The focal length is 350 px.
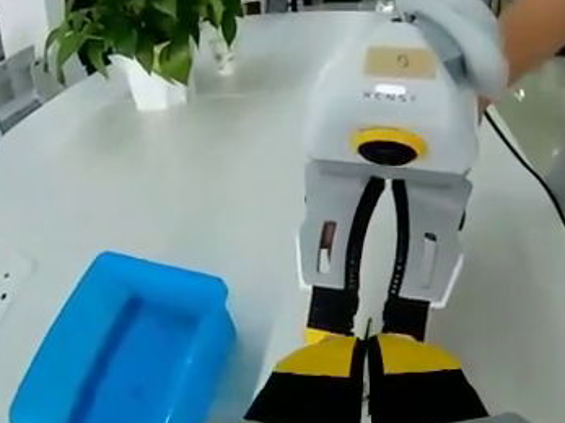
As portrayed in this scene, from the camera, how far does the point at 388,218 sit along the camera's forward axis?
319mm

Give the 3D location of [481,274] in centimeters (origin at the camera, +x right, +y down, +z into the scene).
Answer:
(16.1, 5.6, 24.8)

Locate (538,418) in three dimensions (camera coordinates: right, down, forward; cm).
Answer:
(15.2, 14.3, 14.6)

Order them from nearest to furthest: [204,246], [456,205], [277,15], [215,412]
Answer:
1. [456,205]
2. [215,412]
3. [204,246]
4. [277,15]

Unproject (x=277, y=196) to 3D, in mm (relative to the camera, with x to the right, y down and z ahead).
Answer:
(-5, -16, 368)

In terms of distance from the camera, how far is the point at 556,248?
0.247 metres

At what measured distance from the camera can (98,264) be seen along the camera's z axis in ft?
0.802

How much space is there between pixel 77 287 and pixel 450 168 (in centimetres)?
26.1

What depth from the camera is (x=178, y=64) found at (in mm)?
499

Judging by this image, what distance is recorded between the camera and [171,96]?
0.602 m

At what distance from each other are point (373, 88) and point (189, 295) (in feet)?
0.632

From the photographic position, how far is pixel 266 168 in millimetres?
414

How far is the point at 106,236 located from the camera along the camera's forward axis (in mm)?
349

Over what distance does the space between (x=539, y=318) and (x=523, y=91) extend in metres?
3.438

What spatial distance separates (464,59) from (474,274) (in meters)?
0.203

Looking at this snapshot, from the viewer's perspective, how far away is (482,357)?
19.4 centimetres

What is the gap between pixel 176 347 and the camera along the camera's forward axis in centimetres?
23.9

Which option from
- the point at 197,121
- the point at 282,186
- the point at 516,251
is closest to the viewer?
the point at 516,251

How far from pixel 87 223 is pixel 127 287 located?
0.519 ft

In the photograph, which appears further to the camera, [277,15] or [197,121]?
[277,15]

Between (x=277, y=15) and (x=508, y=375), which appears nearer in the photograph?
(x=508, y=375)

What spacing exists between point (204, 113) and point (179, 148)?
12.4cm

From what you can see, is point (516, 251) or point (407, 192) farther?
point (516, 251)
